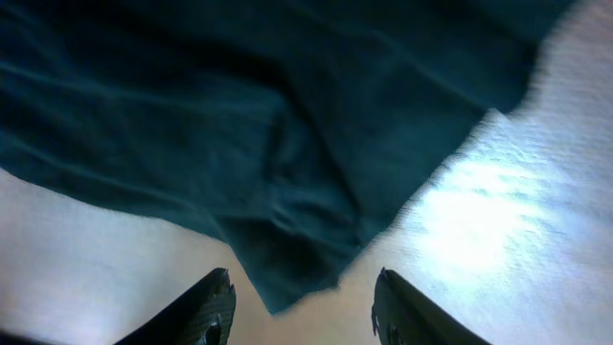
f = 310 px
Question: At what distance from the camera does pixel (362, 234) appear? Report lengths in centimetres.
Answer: 14.9

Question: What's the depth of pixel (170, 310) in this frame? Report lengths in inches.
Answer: 2.6

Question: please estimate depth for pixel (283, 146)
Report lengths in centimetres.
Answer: 13.5

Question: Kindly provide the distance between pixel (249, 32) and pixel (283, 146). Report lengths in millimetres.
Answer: 47

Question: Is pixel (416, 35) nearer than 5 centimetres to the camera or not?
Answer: nope

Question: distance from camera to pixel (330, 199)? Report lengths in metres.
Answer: 0.142

